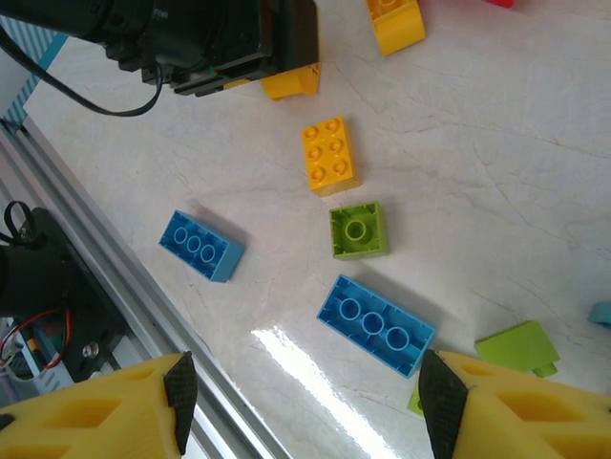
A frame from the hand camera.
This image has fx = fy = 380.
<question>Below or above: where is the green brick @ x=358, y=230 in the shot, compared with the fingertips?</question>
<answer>above</answer>
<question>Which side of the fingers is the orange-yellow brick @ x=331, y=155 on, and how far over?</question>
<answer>right: 1.9 cm</answer>
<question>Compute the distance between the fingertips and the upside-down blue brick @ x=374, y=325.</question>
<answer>~13.7 cm</answer>
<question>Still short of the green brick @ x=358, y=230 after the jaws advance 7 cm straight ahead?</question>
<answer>yes</answer>
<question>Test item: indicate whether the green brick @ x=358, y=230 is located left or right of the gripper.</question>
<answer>right</answer>
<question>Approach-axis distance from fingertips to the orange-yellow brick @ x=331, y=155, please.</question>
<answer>~18.5 cm</answer>
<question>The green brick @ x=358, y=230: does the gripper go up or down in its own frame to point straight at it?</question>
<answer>down</answer>
